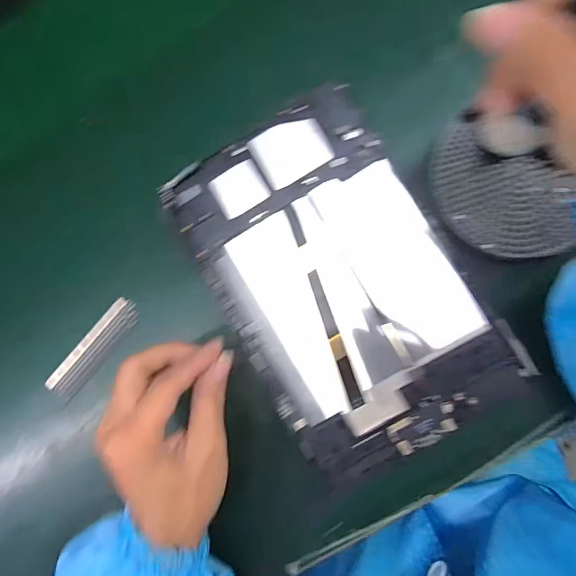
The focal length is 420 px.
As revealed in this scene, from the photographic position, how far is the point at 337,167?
11.41 inches

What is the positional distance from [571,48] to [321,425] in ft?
0.765

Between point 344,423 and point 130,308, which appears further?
point 130,308

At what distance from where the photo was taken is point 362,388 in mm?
282

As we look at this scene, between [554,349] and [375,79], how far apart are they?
0.224m

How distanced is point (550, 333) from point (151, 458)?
0.802 feet

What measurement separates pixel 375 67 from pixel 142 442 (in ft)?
0.983

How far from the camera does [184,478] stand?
0.771 feet

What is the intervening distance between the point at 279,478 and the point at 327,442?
7.5cm

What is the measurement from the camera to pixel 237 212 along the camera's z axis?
29.4 cm

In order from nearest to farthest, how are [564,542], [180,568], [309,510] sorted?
[180,568] < [564,542] < [309,510]

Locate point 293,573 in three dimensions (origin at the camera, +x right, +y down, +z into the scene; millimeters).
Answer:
(4, 201, 299)

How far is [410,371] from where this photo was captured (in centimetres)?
27.7

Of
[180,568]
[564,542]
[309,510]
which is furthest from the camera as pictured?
[309,510]

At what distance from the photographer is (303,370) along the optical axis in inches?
11.35

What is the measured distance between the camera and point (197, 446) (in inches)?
9.53

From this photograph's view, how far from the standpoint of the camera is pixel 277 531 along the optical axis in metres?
0.316

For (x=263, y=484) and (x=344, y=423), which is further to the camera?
(x=263, y=484)

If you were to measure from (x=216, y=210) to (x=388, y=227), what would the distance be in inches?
4.76

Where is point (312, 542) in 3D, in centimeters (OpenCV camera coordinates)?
(1.8, 18.8, 31.4)

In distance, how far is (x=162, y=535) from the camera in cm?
23.2

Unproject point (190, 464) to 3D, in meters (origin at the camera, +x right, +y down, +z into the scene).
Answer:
(-0.055, 0.099, 0.238)

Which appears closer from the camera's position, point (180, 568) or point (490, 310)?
point (180, 568)
